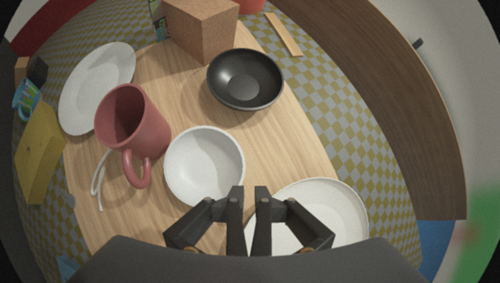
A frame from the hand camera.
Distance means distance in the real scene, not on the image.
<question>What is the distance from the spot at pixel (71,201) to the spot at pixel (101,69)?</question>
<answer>~23.5 centimetres</answer>
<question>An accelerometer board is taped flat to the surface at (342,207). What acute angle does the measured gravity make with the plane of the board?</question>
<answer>~74 degrees</answer>
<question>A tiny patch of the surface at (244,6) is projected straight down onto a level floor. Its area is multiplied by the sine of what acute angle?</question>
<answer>~6 degrees</answer>
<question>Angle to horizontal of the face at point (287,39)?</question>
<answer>~1 degree</answer>
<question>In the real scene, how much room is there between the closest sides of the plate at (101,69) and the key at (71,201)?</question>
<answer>~9.3 centimetres</answer>
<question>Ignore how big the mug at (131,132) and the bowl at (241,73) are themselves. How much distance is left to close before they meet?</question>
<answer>~6.6 centimetres</answer>
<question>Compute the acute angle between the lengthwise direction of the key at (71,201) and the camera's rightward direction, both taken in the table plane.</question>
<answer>~20 degrees</answer>
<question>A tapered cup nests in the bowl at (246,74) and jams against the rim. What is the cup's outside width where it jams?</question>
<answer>~10.0 centimetres</answer>
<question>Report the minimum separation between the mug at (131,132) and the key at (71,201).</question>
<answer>~14.1 centimetres</answer>
